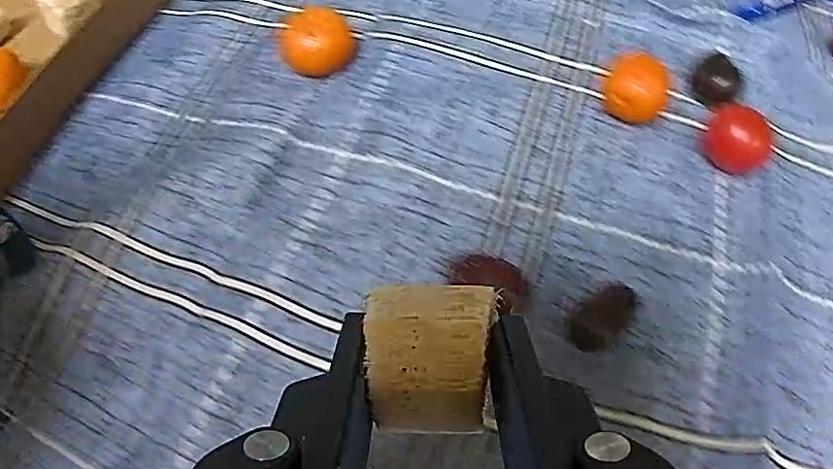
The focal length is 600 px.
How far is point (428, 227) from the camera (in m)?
0.221
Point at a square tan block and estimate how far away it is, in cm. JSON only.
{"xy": [427, 355], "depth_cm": 10.4}
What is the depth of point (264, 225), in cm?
22.1
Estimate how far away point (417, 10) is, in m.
0.298
